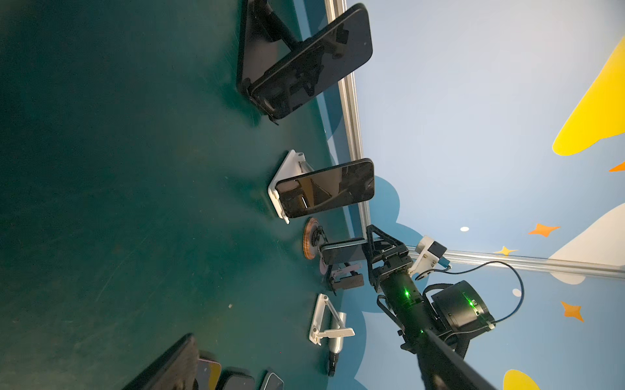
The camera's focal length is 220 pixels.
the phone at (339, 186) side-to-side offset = 0.049 meters right.
